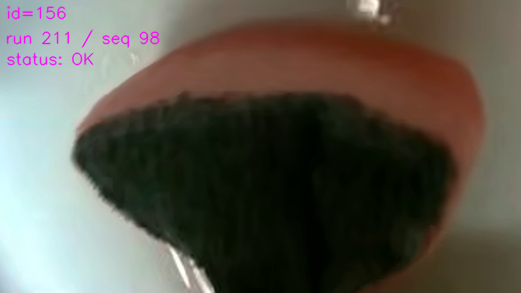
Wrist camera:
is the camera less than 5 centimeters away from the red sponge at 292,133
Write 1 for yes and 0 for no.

0

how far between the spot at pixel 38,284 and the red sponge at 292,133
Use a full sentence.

Measured point to point, the spot at pixel 38,284 and the red sponge at 292,133 are 7.4 centimeters apart.

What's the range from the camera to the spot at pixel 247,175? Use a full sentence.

The spot at pixel 247,175 has a depth from the camera of 6.6 centimeters.

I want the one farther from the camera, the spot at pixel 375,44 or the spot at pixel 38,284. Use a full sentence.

In terms of distance to the camera, between the spot at pixel 375,44 and the spot at pixel 38,284 the larger belongs to the spot at pixel 38,284.

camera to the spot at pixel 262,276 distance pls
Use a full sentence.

From where the picture was taken, the spot at pixel 262,276 is about 6.7 centimeters away.

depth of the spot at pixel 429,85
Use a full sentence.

The spot at pixel 429,85 lies at roughly 7.7 centimeters from the camera.

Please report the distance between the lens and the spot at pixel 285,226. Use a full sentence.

Along the camera's viewing axis, the spot at pixel 285,226 is 6.6 centimeters out.

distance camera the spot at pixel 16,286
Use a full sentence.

The distance between the lens and the spot at pixel 16,286 is 11.6 centimeters.

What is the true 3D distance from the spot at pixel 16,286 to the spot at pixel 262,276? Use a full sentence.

The distance from the spot at pixel 16,286 to the spot at pixel 262,276 is 7.0 centimeters.

